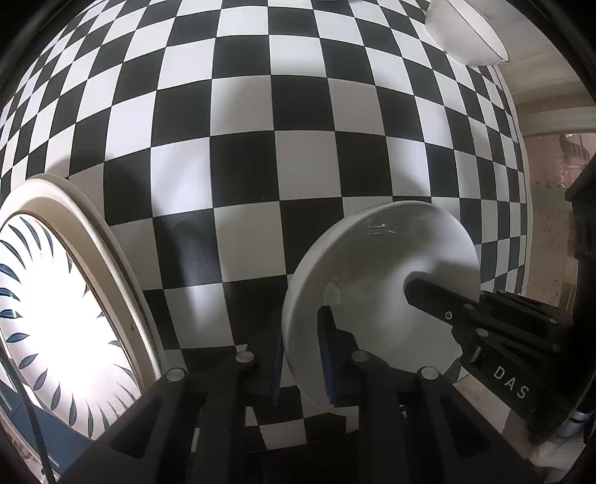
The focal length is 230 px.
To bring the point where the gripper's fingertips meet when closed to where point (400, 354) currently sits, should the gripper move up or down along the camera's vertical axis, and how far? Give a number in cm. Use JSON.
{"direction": "down", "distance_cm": 3.8}

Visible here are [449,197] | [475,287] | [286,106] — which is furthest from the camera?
[449,197]

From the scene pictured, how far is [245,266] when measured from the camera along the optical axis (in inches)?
6.08

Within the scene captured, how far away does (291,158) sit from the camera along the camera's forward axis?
0.150m

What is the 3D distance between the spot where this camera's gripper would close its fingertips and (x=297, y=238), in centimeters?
5.4

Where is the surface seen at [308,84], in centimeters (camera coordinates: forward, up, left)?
(14.3, 13.1, -0.7)

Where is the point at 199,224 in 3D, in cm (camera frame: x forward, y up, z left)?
(14.2, 1.9, 6.8)

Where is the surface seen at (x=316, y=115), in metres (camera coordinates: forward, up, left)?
(0.148, 0.103, -0.012)

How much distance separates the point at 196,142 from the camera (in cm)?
13.3

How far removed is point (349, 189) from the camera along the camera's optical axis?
16.3 centimetres

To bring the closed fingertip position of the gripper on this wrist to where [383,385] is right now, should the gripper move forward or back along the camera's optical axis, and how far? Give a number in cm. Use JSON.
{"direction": "back", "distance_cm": 7.1}

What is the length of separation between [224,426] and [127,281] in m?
0.098

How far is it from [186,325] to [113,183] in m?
0.122

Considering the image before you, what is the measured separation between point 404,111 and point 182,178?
0.639 feet

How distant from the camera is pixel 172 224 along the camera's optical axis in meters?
0.138

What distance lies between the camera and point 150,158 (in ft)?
0.413

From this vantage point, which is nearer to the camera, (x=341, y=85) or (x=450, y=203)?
(x=341, y=85)

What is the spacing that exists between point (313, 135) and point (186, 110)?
0.097 metres

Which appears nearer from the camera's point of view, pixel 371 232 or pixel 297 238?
pixel 371 232

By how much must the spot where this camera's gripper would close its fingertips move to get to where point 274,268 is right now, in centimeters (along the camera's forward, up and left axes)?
(2.9, 2.4, 1.8)

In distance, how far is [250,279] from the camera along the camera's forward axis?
0.514 ft

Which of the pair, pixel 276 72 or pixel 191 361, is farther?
pixel 191 361

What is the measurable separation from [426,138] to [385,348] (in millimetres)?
189

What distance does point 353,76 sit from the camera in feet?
0.488

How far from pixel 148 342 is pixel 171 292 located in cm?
4.6

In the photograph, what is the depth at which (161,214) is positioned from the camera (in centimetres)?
13.5

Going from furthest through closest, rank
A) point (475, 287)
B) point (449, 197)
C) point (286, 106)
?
point (449, 197), point (286, 106), point (475, 287)
